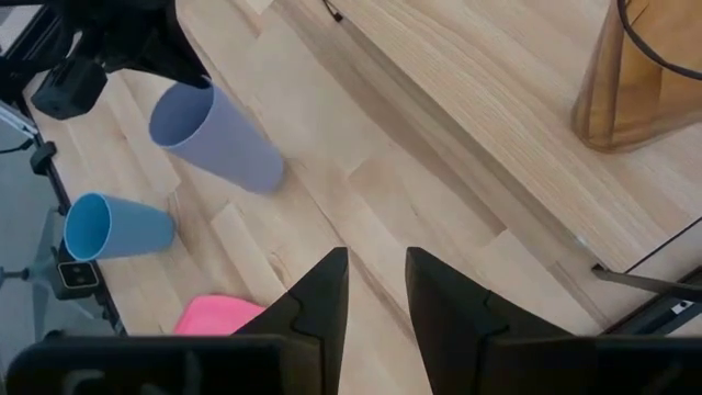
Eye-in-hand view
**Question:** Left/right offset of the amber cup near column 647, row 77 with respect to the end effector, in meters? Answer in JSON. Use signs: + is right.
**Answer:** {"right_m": 0.124}

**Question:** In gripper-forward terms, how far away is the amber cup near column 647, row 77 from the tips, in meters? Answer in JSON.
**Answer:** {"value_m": 0.073}

